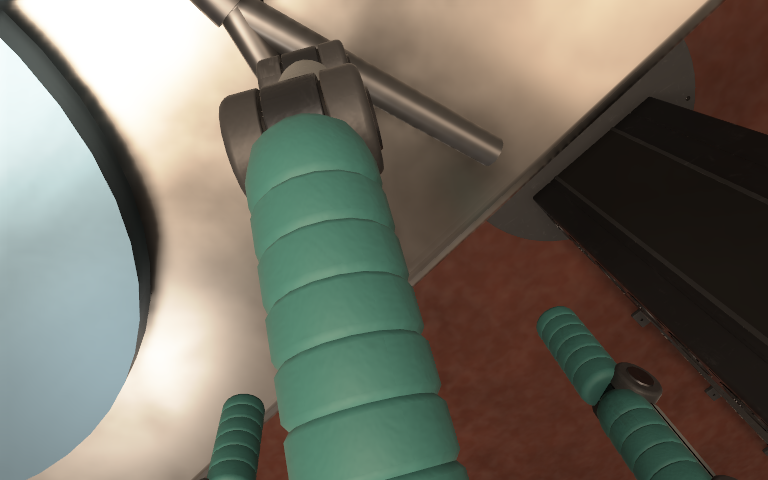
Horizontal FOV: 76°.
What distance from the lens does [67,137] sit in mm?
161

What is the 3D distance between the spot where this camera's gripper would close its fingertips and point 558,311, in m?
0.069

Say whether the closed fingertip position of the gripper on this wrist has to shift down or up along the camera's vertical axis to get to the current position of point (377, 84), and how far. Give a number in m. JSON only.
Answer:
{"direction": "up", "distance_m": 0.070}

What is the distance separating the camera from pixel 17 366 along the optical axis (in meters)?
0.198

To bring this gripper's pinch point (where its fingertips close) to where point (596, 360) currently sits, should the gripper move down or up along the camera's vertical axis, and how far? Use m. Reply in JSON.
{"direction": "down", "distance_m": 0.022}

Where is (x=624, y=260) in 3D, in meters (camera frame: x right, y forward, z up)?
(0.321, 0.660, -0.027)

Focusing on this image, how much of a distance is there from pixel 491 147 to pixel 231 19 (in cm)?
9.9

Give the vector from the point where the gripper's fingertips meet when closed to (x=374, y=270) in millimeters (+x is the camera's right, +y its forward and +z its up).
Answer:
(1, -127, 14)

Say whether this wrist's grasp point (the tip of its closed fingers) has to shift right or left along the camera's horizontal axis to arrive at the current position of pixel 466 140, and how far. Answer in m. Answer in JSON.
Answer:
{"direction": "right", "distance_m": 0.033}

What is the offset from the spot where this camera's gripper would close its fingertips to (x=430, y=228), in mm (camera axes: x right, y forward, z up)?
(22, 36, 22)

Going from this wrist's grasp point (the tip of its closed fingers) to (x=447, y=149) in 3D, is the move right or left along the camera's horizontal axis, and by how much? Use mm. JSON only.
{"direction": "right", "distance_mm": 28}

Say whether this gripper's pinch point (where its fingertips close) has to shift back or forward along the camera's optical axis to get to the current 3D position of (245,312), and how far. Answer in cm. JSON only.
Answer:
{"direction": "forward", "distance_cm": 4.3}

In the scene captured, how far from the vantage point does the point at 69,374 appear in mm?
203

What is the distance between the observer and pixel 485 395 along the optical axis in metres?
1.465

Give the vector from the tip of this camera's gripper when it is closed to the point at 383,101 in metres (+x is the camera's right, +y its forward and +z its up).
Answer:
(0.002, -0.003, 0.065)

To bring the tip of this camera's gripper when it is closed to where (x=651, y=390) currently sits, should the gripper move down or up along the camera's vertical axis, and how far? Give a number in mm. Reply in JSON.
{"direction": "down", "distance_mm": 28}

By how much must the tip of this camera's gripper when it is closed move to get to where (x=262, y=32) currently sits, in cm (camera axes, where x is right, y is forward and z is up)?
(-3.6, -1.9, 8.3)

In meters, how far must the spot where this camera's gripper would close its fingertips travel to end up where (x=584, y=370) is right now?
0.073
